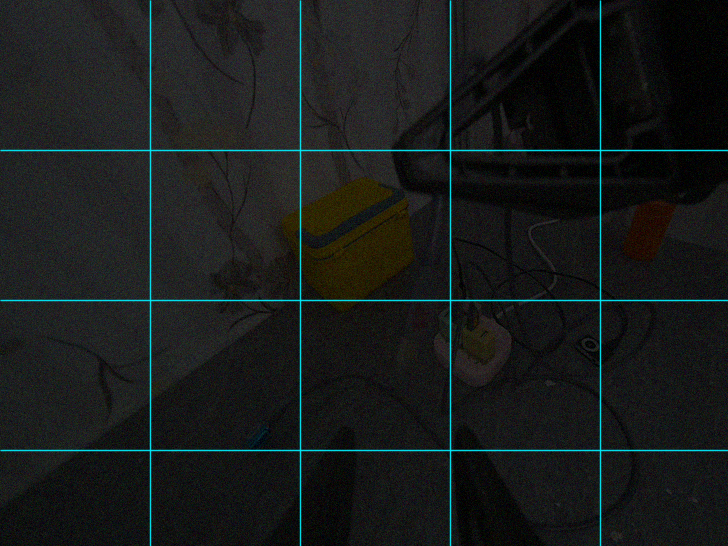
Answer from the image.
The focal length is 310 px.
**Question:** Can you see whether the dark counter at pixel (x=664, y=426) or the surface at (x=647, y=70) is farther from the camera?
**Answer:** The dark counter at pixel (x=664, y=426).

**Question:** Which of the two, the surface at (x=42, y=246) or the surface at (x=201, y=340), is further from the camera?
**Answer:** The surface at (x=201, y=340).

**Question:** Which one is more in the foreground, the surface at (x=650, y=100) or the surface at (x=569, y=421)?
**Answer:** The surface at (x=650, y=100).

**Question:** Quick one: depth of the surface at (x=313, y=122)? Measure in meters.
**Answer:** 0.627 m.

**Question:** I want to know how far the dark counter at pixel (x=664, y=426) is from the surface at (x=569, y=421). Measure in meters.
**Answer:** 0.105 m.

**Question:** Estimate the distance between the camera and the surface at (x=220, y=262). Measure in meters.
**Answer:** 0.599 m.

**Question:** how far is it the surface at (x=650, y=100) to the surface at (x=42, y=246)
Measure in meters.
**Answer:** 0.616 m.

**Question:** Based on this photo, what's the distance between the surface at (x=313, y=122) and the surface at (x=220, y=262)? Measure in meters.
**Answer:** 0.312 m.

